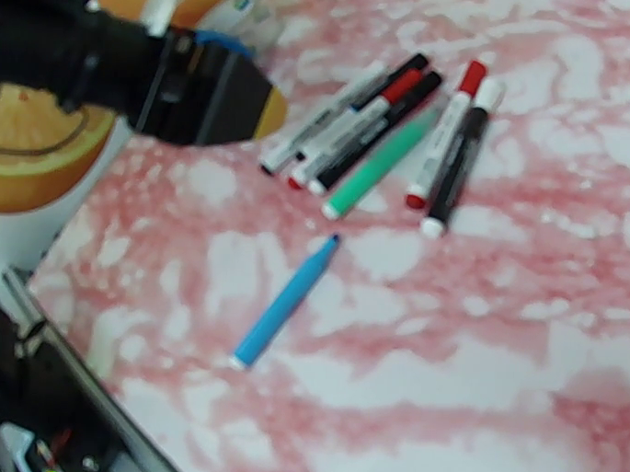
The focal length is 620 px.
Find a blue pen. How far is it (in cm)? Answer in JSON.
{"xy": [278, 313], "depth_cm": 43.9}
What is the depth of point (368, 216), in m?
0.458
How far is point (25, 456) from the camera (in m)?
0.507
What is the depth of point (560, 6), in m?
0.486
